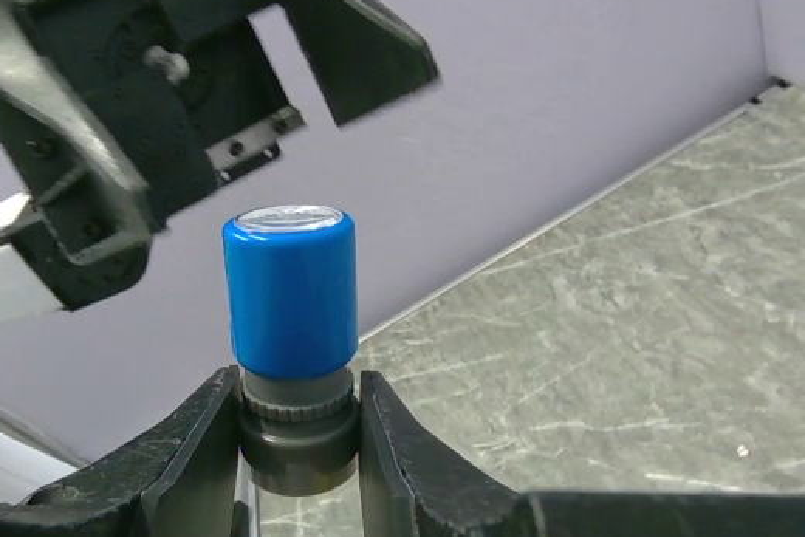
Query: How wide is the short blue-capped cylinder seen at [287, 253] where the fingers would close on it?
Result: Probably around 2.6 centimetres.
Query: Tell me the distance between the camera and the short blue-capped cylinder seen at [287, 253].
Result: That's 11.6 centimetres.
